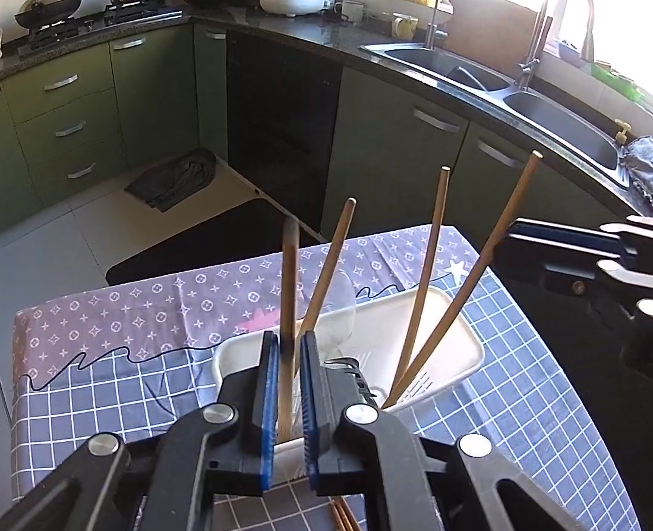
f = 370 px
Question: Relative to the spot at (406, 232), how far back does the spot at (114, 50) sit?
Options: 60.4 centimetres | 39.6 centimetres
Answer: 60.4 centimetres

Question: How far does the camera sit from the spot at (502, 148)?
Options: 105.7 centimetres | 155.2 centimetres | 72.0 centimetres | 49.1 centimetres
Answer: 72.0 centimetres

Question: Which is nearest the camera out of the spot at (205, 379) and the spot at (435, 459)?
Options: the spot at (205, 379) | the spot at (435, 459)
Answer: the spot at (435, 459)

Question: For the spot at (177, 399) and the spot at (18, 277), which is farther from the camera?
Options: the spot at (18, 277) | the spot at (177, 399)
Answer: the spot at (18, 277)

